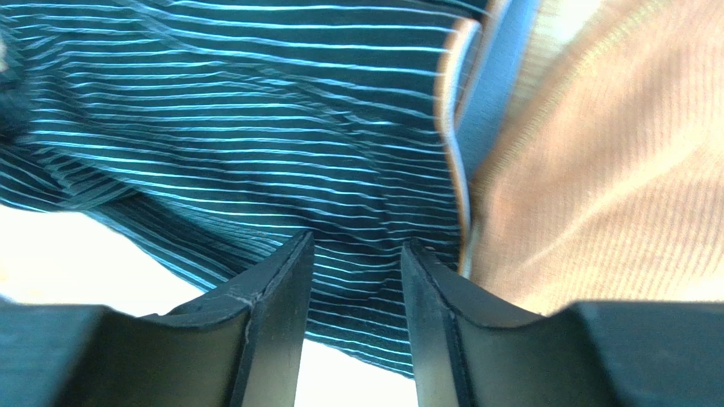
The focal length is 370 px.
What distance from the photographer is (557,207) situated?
0.118 metres

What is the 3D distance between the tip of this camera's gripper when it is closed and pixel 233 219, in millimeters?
57

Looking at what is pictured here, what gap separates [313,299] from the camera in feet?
0.560

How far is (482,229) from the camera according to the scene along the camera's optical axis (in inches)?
5.10

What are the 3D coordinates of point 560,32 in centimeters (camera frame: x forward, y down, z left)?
(11.2, -5.3, -6.3)

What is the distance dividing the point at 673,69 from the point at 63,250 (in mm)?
358

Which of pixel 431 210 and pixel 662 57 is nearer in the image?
pixel 662 57

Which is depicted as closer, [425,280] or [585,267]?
[425,280]

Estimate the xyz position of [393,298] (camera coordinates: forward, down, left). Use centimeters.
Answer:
(16.2, 4.3, -1.6)

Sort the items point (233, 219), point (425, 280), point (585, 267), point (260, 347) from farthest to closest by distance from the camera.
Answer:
point (233, 219) → point (585, 267) → point (425, 280) → point (260, 347)

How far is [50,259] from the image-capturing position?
28.1 centimetres

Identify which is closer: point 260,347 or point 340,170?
point 260,347

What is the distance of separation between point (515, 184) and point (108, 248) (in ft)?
0.846

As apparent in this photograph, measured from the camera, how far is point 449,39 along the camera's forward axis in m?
0.111

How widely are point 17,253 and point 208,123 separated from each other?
0.269m

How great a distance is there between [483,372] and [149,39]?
17.1 centimetres

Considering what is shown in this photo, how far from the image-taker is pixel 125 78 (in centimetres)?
16.2

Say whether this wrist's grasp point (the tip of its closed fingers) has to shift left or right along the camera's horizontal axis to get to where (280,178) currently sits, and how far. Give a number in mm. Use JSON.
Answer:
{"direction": "left", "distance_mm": 31}

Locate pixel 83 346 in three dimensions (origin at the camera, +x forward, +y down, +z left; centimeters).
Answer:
(3.6, 1.4, 2.7)

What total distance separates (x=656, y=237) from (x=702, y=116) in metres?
0.038

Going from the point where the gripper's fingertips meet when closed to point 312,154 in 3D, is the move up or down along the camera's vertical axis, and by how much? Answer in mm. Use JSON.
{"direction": "up", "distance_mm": 36}

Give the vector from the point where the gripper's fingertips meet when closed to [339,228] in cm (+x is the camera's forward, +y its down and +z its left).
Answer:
(0.2, -0.6, 0.7)

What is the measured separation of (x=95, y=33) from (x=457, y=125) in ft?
0.528

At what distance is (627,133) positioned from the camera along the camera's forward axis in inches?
4.36

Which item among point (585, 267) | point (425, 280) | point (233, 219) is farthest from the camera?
point (233, 219)

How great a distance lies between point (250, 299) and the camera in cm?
8.1

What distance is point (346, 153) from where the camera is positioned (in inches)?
5.52
